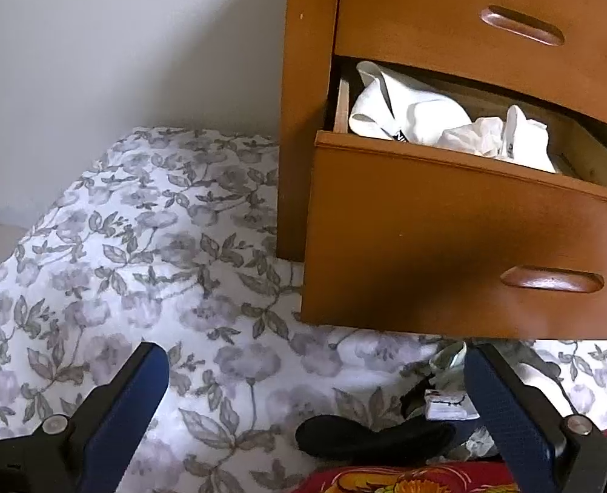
**Question:** What depth would a depth sensor at the camera report for the grey floral bedspread at (122, 287)?
**Answer:** It's about 440 millimetres away.

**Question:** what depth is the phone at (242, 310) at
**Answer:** I can't tell, because I don't see any phone.

**Question:** Tell me the distance from the camera to the wooden nightstand at (315, 8).
**Answer:** Roughly 294 millimetres from the viewpoint.

